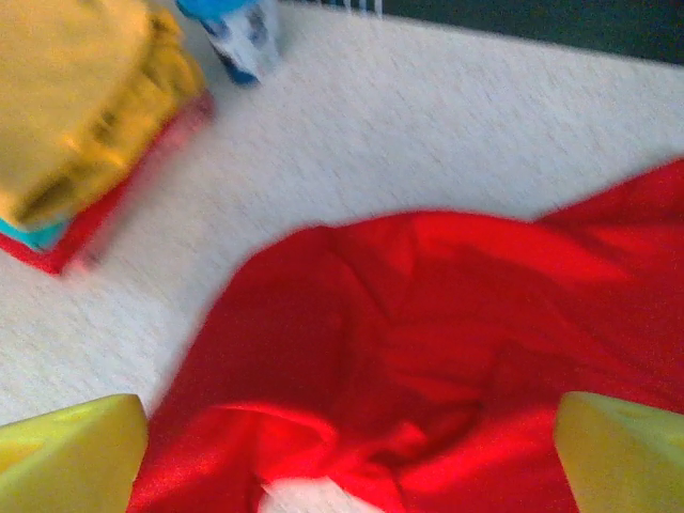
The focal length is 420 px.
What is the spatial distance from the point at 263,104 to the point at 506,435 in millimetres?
365

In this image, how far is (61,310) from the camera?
1.163 ft

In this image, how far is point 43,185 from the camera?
0.289 metres

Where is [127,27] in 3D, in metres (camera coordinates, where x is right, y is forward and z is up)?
(-0.166, 0.319, 0.180)

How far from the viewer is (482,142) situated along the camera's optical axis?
0.378 m

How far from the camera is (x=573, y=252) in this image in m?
0.308

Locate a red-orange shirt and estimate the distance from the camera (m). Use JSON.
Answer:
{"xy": [119, 197], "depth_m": 0.369}

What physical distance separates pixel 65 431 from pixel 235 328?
0.232 m

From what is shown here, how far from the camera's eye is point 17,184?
0.926ft

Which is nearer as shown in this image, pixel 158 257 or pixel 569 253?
pixel 569 253

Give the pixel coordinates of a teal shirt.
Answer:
(24, 234)

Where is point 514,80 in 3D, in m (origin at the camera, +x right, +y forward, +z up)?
(0.166, 0.403, 0.175)

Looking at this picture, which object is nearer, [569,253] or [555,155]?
[569,253]

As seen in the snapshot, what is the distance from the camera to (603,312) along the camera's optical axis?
30.0 cm

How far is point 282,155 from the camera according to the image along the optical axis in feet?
1.301

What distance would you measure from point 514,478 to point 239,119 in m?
0.386

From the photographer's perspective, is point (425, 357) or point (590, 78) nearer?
point (425, 357)

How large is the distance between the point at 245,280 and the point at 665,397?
0.995 feet

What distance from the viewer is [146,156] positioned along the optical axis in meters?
0.369
